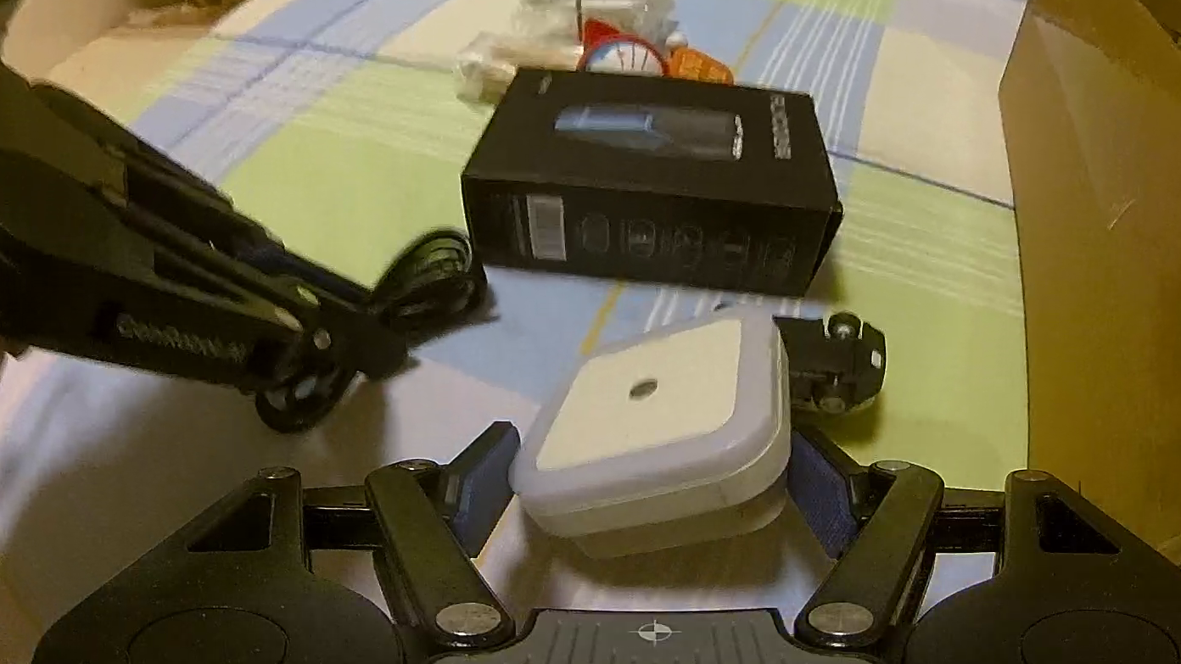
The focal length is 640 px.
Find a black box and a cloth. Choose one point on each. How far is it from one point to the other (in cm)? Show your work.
Black box: at (591, 173), depth ≈ 20.3 cm
Cloth: at (317, 104), depth ≈ 30.9 cm
Difference in the image plane ≈ 17.8 cm
Depth difference = 30.9 − 20.3 = 10.6 cm
Straight-line distance = √(difference in the image plane² + depth difference²) = √(17.8² + 10.6²) = 20.7 cm
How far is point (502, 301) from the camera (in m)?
0.221
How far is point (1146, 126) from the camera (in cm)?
13.9
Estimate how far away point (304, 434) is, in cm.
18.0
